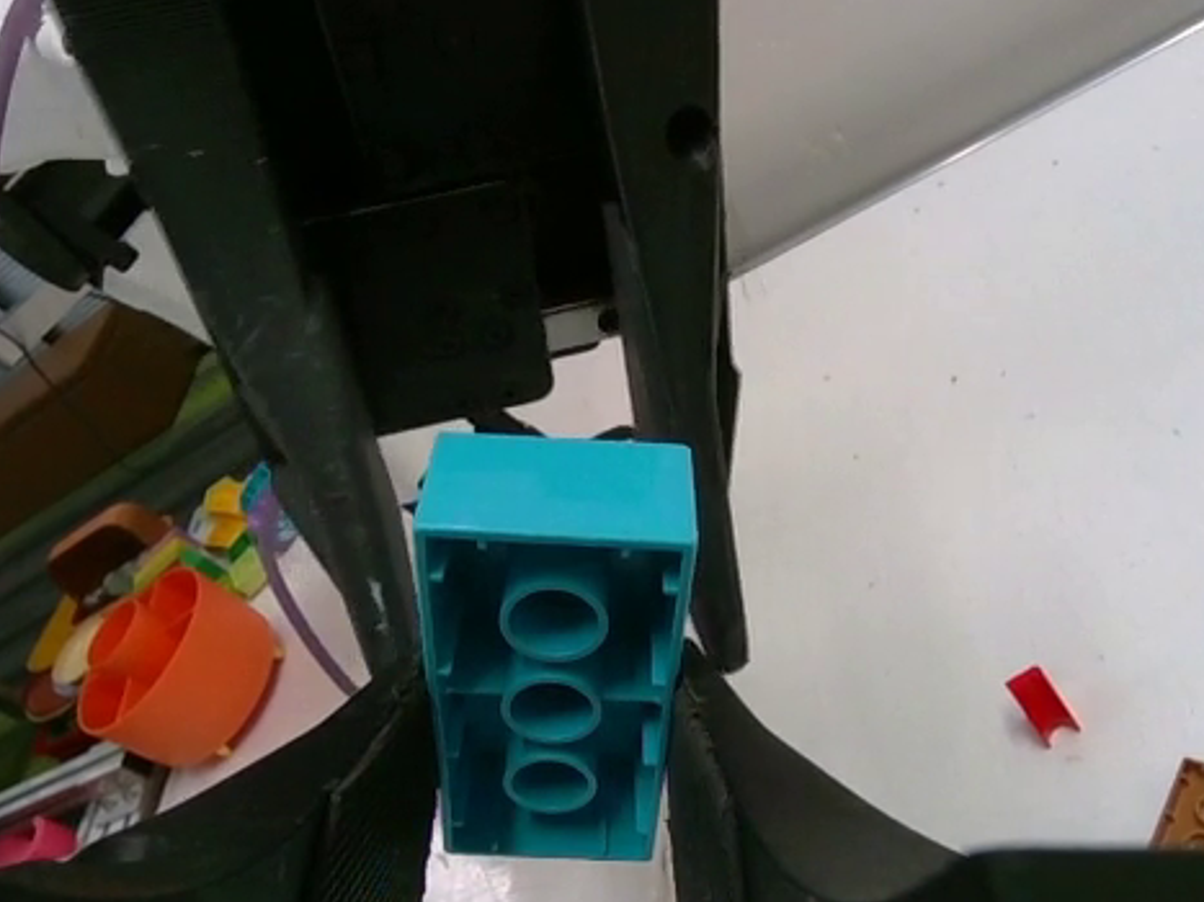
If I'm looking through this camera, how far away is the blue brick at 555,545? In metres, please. 0.119 metres
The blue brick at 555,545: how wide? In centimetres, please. 3.1 centimetres
